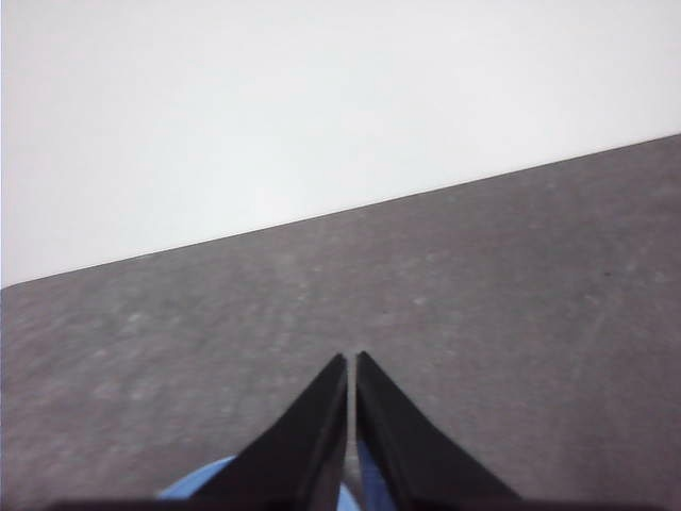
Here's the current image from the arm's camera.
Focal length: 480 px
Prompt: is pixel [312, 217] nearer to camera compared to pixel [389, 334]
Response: no

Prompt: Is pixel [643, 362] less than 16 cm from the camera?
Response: no

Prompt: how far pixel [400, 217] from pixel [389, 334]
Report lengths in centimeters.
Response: around 25.8 cm

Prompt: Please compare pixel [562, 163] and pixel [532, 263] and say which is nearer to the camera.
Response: pixel [532, 263]

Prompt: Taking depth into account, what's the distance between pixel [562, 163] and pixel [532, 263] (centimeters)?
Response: around 25.6 cm

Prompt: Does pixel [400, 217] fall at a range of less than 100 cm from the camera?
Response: yes

